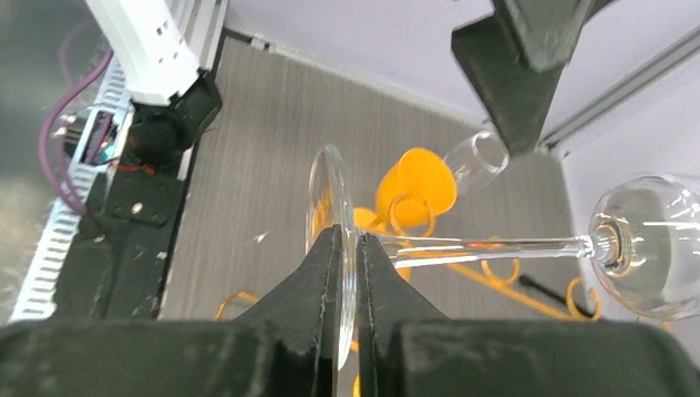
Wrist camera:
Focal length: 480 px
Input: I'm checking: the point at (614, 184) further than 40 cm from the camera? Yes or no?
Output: yes
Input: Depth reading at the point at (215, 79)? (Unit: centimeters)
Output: 70.5 cm
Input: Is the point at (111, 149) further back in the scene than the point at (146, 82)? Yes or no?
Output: yes
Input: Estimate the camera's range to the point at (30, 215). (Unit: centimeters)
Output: 51.7 cm
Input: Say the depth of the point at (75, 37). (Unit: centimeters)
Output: 62.9 cm
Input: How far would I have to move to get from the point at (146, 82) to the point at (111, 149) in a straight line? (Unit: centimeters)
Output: 16.2 cm
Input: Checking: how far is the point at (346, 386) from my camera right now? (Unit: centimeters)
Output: 59.6 cm
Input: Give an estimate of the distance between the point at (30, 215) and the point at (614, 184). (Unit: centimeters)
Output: 92.1 cm
